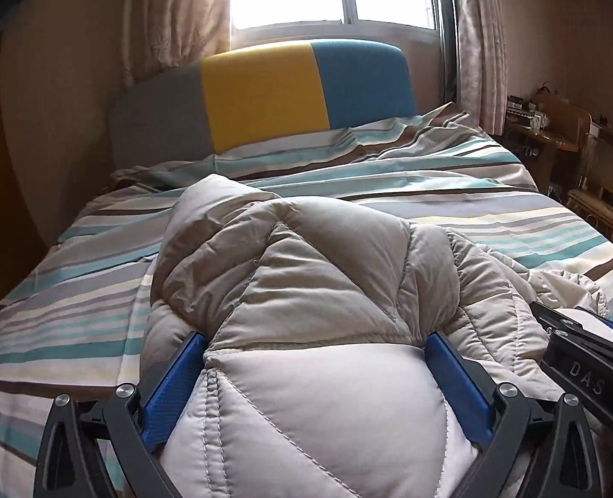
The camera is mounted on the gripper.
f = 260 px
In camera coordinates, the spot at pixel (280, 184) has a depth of 519 mm.
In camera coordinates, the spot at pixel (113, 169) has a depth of 701 mm.
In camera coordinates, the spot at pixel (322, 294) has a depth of 102 mm.
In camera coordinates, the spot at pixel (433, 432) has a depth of 63 mm.
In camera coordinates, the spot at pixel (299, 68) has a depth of 727 mm.
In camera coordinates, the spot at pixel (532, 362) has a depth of 80 mm.
